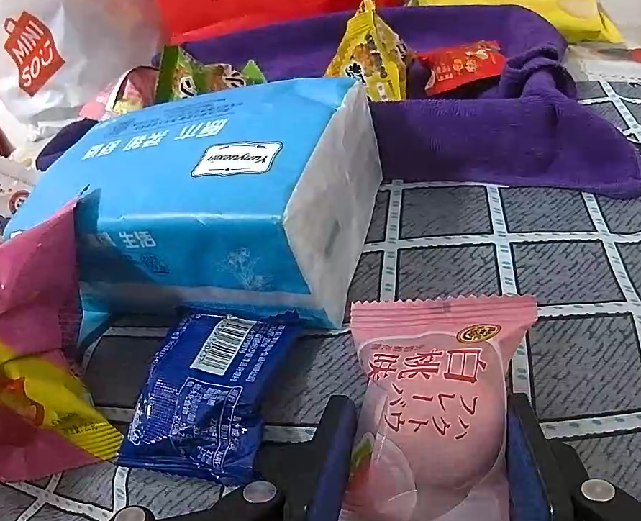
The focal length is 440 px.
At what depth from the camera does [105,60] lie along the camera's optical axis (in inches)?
15.93

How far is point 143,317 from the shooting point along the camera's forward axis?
179 mm

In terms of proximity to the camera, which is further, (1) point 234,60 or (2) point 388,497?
(1) point 234,60

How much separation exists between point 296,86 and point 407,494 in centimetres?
14.1

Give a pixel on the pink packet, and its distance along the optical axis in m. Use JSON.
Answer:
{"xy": [434, 424], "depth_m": 0.098}

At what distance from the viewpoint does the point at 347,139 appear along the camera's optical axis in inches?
5.91

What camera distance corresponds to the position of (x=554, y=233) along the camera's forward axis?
15.4 cm

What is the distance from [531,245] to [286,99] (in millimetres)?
105

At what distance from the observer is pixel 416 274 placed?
0.515 feet

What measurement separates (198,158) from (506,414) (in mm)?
117

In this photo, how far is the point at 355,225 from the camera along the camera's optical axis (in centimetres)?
16.4

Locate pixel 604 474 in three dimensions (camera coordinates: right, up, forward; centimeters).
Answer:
(7.2, -5.7, 8.9)

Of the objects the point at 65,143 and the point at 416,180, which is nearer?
the point at 416,180

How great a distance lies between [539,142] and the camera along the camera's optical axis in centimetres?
16.5

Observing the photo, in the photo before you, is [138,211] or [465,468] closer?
[465,468]

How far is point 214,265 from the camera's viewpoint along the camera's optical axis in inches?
5.26

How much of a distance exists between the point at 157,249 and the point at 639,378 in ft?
0.51

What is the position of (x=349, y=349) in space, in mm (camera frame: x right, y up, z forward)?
(9, -28, 141)
